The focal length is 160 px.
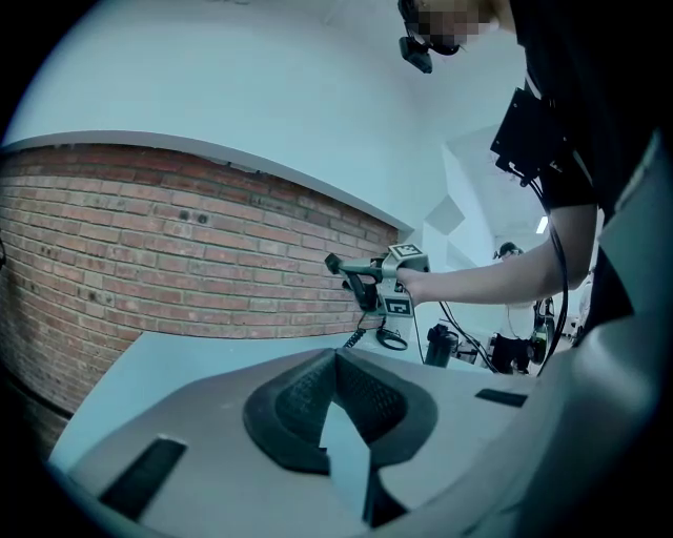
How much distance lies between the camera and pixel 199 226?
46.3cm

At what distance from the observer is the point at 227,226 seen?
52.1 cm

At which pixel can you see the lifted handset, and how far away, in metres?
[352,270], 0.339 metres

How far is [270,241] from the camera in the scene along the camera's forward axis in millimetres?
616

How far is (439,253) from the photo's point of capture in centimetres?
103.2

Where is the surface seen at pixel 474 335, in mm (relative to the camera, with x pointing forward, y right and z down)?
(1054, 1197, 596)

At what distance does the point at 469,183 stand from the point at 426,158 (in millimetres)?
2048

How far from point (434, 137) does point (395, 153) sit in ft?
1.292

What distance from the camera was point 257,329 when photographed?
59.2cm

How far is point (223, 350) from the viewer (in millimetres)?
448

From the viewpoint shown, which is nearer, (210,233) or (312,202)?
(210,233)

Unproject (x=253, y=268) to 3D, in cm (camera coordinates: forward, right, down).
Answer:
(58.3, -32.4, 0.5)

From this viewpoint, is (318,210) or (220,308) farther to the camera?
(318,210)

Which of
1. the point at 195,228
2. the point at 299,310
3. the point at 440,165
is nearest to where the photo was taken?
the point at 195,228

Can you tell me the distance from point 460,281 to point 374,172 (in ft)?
2.335

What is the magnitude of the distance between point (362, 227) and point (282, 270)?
50.3cm

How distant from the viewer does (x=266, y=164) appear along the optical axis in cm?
48.7

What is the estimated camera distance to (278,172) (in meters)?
0.538
